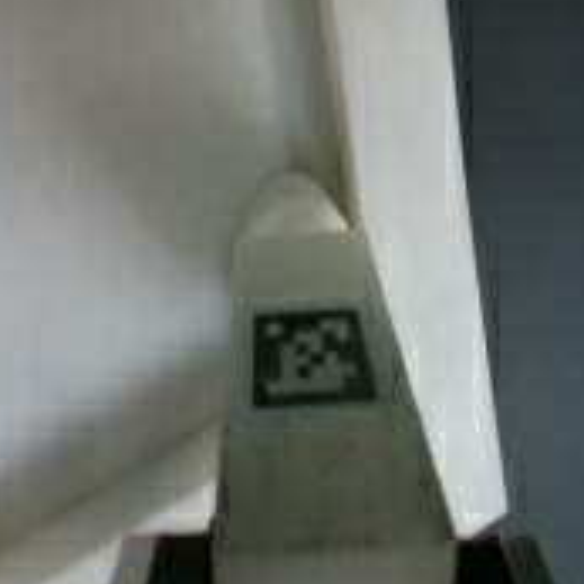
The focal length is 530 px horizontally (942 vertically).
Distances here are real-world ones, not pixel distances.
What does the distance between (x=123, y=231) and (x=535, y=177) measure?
12.7 cm

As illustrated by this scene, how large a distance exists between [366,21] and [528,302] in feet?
0.268

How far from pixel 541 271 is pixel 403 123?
67 millimetres

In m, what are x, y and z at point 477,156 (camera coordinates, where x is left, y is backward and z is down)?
(-0.058, -0.166, -0.024)

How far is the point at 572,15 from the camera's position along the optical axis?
0.534 feet

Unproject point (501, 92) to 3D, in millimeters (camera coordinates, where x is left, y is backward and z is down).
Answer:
(-64, -164, -34)

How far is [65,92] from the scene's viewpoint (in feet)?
0.500

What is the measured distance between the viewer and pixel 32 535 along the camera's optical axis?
167mm

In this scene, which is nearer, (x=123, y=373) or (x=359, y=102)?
(x=359, y=102)

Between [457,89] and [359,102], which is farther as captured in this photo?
[457,89]

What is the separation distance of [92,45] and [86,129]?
0.014 m

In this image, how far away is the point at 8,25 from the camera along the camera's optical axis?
14.9 cm

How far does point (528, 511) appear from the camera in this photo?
18.2 cm

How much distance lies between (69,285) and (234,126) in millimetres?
56

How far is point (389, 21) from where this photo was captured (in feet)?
0.431

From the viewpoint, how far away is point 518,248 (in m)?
0.171

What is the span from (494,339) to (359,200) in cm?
6.4

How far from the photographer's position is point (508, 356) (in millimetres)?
175

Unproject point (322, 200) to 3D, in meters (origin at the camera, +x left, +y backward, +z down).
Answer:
(-0.009, -0.152, -0.015)

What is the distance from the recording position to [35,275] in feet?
0.518

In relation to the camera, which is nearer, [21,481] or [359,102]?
[359,102]
